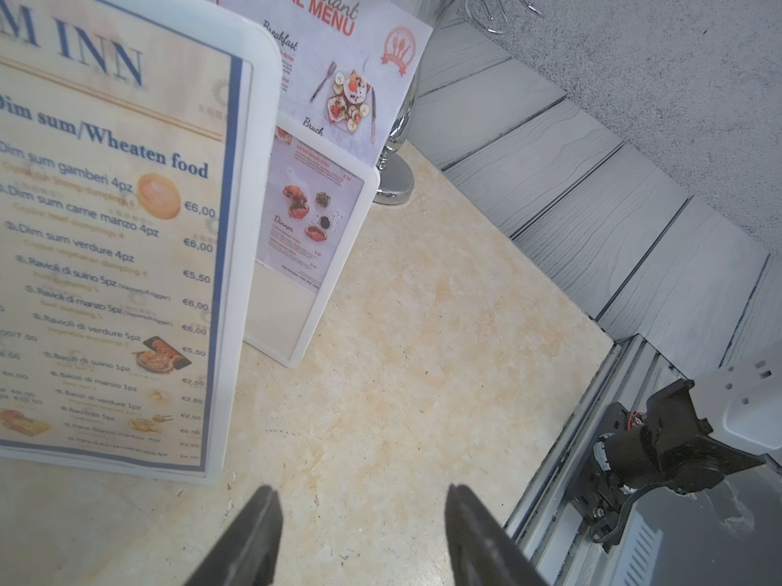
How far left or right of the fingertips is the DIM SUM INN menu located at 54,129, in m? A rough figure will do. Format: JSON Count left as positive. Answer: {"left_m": 0.12}
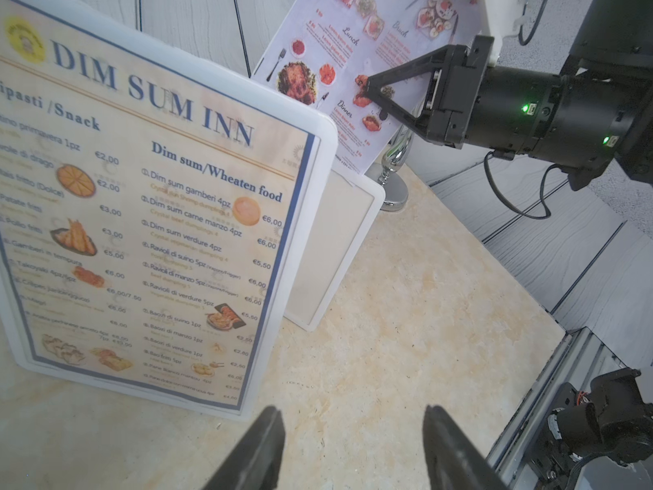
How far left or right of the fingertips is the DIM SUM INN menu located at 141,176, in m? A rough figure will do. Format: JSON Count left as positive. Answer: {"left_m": 0.13}
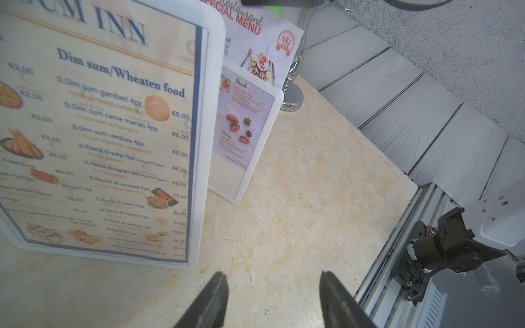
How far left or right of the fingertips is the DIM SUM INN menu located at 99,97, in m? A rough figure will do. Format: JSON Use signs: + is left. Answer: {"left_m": 0.13}
